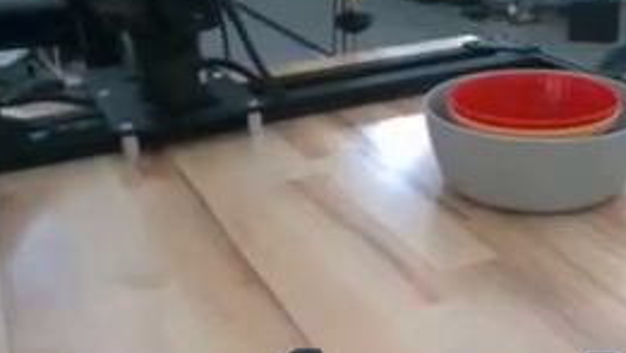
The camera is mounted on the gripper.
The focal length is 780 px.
What distance is there between point 310,147 and the red bowl at 538,99?
Answer:
18.8 centimetres or so.
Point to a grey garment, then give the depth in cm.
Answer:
I don't see a grey garment.
which of the grey bowl and point 454,111 does the camera see from farther away
Answer:
Point 454,111.
